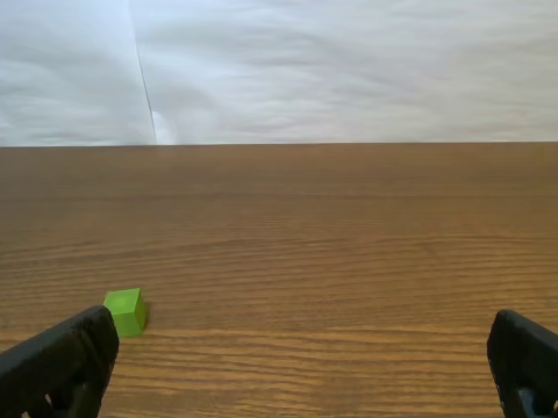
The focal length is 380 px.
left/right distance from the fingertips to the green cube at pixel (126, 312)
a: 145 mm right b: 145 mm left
b
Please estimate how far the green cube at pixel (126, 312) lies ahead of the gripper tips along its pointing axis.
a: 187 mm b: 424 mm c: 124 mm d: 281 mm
c
